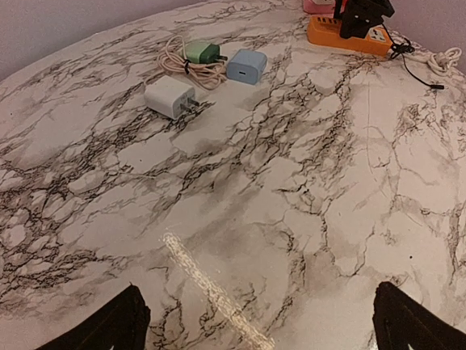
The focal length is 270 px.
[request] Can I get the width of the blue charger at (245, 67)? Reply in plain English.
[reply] The blue charger at (245, 67) has a width of 4.5 cm.
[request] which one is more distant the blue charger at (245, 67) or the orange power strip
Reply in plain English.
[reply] Given the blue charger at (245, 67) and the orange power strip, the farther one from the lens is the orange power strip.
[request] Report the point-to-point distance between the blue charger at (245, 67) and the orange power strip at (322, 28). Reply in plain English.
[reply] distance from the blue charger at (245, 67) to the orange power strip at (322, 28) is roughly 19.5 cm
